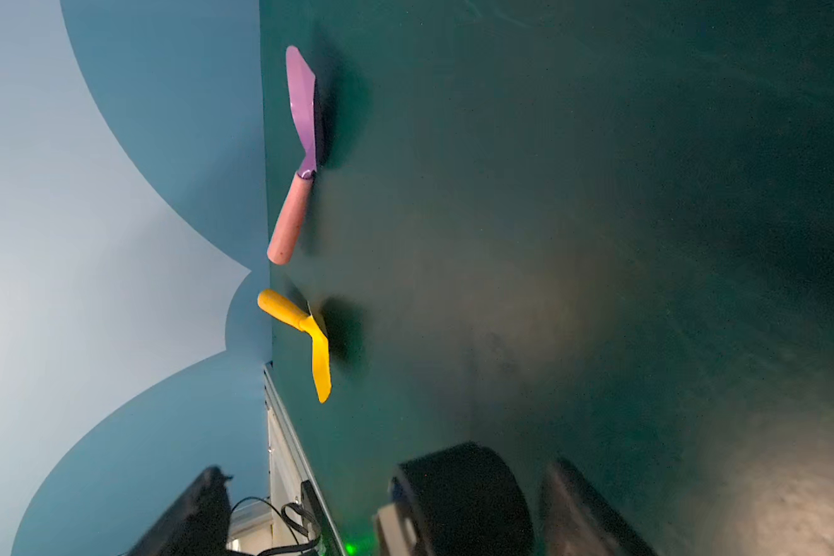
Prompt: How should the gripper move laterally to line up with the yellow scoop located at 274,301: to the right or to the left?
Response: left

Prompt: If the gripper travels 540 mm the way it's pointing, do its fingertips pass the point level with the purple scoop located at 299,73? Return a boolean.
Response: true

Prompt: Toward which side of the picture must the purple scoop located at 299,73 be pushed to come into line with the gripper?
Response: right

Prompt: Assuming the yellow scoop located at 274,301 stays put, should the purple scoop located at 299,73 be carried down or up in the picture to reach it?
Response: down

